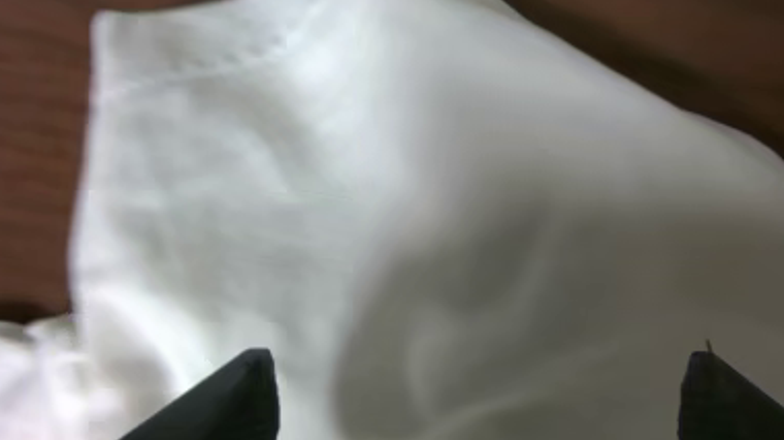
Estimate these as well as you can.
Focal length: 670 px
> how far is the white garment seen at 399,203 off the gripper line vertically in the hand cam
up by 0.6 centimeters
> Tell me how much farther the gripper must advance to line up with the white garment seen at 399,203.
5.0 centimeters
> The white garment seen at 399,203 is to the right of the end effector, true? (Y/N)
N
